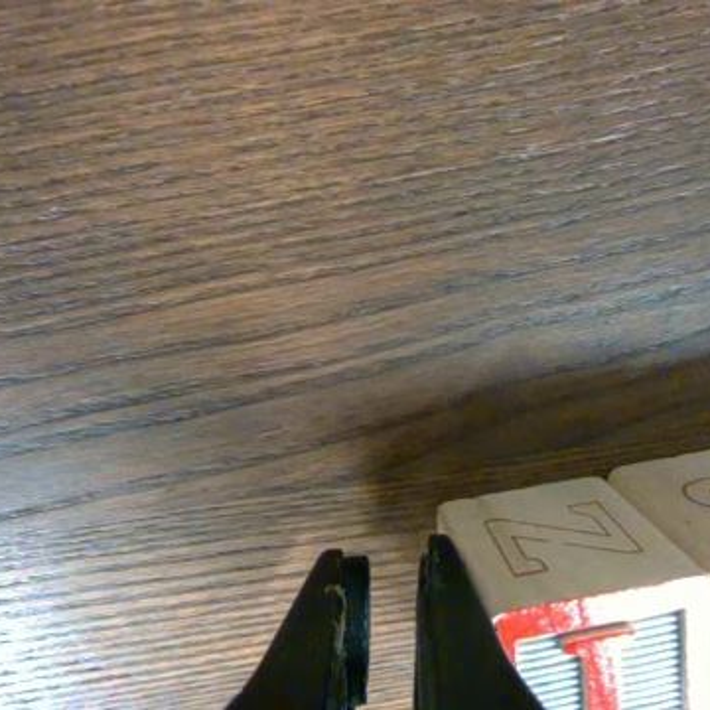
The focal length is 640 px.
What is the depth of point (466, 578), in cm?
8.2
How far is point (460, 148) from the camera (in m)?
0.096
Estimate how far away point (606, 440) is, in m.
0.109
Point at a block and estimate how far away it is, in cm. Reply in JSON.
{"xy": [594, 592], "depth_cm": 7.8}
